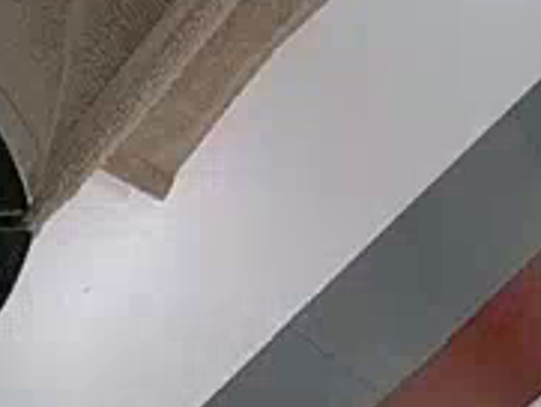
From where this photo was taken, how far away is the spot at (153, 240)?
41.2 centimeters.
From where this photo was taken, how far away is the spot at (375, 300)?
186.3 centimeters.
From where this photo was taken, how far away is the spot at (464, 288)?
204.3 centimeters.
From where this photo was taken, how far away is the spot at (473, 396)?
245.2 centimeters.
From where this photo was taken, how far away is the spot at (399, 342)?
203.1 centimeters.
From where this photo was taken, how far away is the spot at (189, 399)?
49.9 centimeters.
